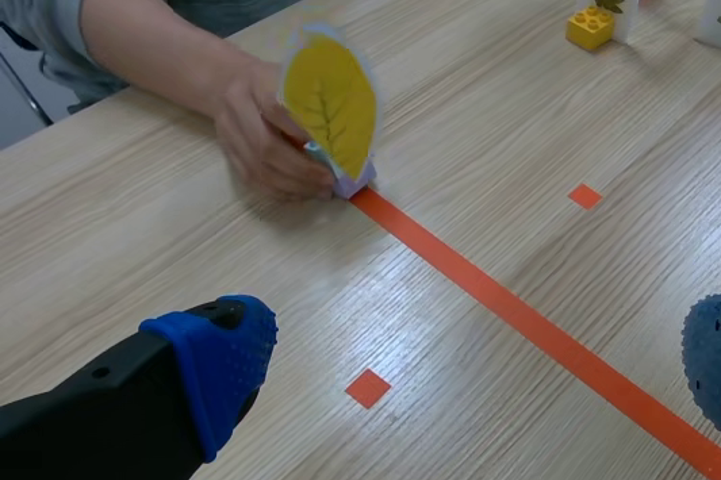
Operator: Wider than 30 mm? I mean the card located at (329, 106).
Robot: Yes.
